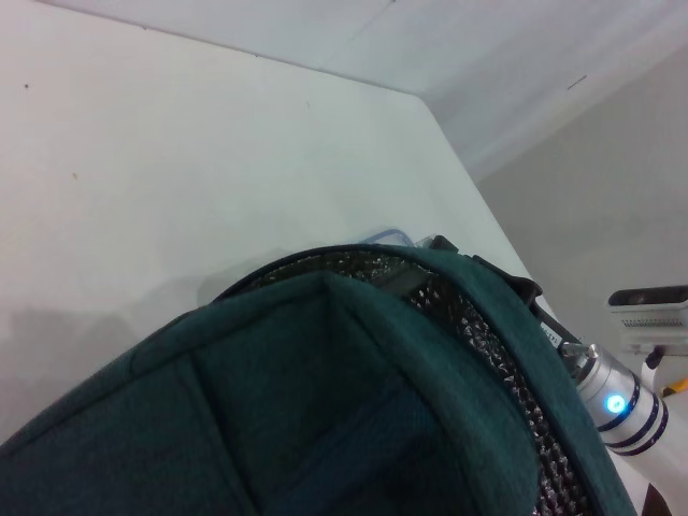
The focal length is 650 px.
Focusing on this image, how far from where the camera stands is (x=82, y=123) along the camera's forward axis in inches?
15.26

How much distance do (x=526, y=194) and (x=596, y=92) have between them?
0.266 meters

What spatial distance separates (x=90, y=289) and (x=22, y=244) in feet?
0.126

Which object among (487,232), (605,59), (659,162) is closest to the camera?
(487,232)

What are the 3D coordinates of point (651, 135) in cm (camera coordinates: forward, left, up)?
(133.1, -63.2, 25.1)

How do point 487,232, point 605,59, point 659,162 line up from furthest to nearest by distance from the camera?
1. point 659,162
2. point 605,59
3. point 487,232

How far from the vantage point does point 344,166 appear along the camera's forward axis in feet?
2.032

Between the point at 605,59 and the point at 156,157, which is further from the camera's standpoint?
the point at 605,59

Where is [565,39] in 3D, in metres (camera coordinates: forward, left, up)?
(0.931, -0.322, 0.312)

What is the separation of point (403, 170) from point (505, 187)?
834 millimetres

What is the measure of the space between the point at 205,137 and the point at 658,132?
1137 mm

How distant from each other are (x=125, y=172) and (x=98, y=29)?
0.116 m

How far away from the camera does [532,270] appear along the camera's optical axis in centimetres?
150.3

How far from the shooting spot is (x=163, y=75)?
0.473m

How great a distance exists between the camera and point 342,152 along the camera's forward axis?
631 mm

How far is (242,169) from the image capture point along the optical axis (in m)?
0.490

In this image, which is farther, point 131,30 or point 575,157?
point 575,157

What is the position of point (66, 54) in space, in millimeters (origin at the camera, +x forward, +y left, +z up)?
(406, 166, 127)

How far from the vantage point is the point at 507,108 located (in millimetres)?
1118

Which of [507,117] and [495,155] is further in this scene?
[495,155]

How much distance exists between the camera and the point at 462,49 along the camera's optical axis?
31.59 inches

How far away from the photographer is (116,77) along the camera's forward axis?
432mm

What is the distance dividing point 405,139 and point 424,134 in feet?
0.198
